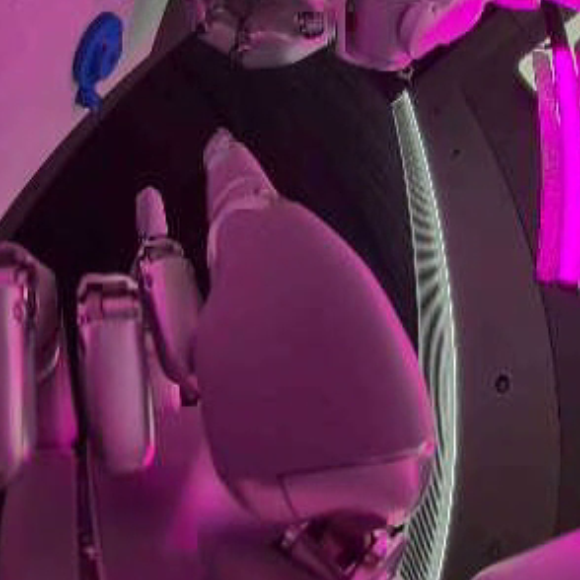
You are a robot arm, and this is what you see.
Question: From where this photo was taken, how far away is the surface at (129, 70)? Report lengths in centimetres. A rough figure will do.
Answer: Close to 25 centimeters.

Question: From where this photo was taken, how far away is the surface at (77, 97)? Report lengths in centimetres. A rough figure will do.
Answer: Close to 17 centimeters.

Question: From where this photo was taken, how far away is the surface at (50, 103)? Report lengths in centimetres. A rough figure will do.
Answer: Close to 13 centimeters.

Question: From where this photo was taken, how far away is the surface at (50, 60)? Report lengths in centimetres. A rough figure will do.
Answer: Close to 10 centimeters.

Question: From where this photo was taken, how far away is the surface at (42, 44)? Report lengths in centimetres. A rough figure will do.
Answer: Close to 9 centimeters.

Question: From where this photo was taken, how far away is the surface at (16, 8)? Report lengths in centimetres. A rough figure will do.
Answer: Close to 5 centimeters.

Question: Give the 3D distance separating the surface at (77, 97) and the surface at (129, 70). Report lengths in centimetres. A rough figure will do.
Answer: About 13 centimeters apart.

